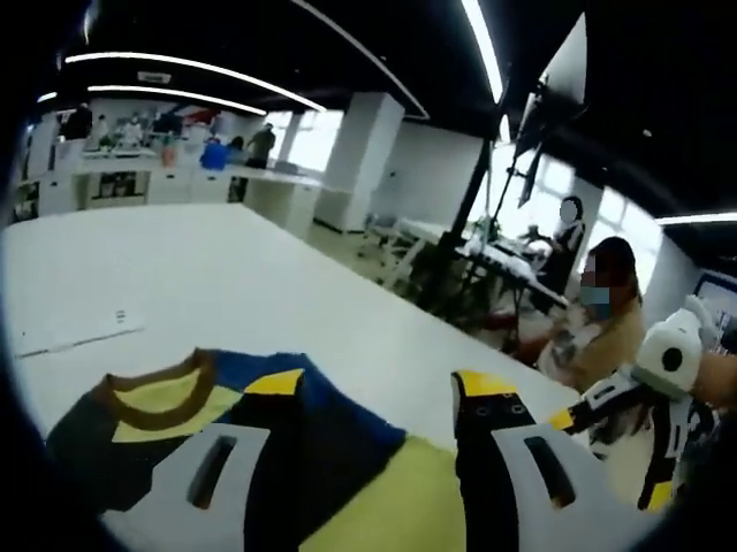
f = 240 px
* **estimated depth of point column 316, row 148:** 4567 millimetres
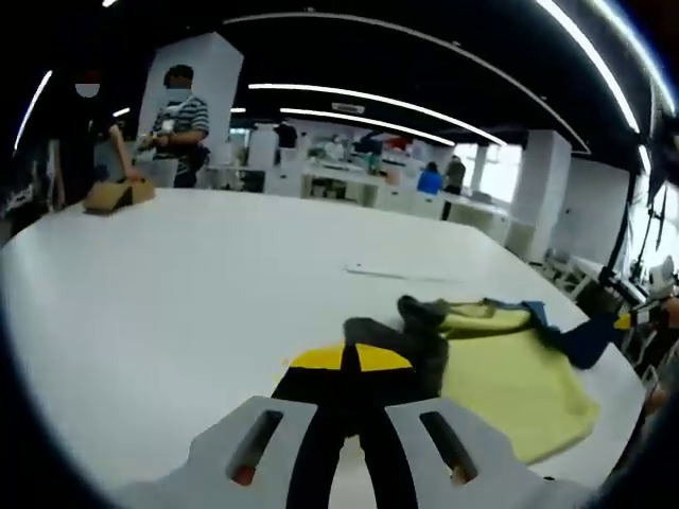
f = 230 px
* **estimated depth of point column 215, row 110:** 2045 millimetres
